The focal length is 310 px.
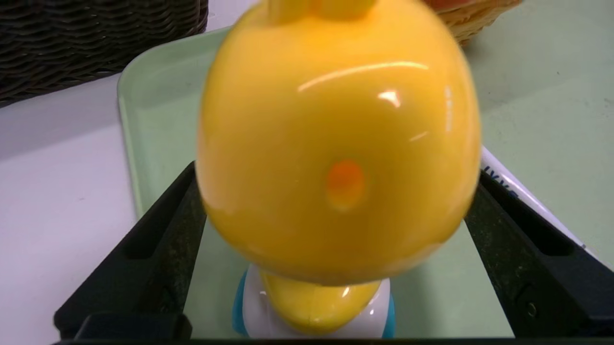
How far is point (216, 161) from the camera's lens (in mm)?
56

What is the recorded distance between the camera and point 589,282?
67 mm

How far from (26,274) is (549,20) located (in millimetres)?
368

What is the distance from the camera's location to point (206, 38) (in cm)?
21.0

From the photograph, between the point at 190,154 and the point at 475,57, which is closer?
the point at 190,154

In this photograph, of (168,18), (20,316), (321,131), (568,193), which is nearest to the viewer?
(321,131)

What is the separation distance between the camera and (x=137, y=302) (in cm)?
6.2

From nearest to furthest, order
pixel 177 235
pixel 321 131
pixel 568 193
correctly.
pixel 321 131, pixel 177 235, pixel 568 193

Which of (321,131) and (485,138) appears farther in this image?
(485,138)

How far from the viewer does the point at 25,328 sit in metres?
0.128

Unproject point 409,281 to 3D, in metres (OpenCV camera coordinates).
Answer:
(0.045, 0.046, 0.134)

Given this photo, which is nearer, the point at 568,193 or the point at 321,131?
the point at 321,131

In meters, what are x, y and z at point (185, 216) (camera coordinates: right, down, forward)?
(-0.035, 0.012, 0.089)

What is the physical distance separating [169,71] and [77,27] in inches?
2.05

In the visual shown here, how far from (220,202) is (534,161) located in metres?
0.177

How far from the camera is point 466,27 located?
162 millimetres

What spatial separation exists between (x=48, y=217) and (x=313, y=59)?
0.174 metres

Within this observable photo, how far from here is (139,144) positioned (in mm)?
175

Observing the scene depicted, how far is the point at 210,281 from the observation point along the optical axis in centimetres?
13.5

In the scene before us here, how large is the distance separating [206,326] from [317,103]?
0.114m

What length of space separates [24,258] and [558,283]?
20.4 cm

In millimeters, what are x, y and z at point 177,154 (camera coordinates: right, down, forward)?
(-72, -11, 172)

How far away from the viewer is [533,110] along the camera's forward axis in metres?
0.186
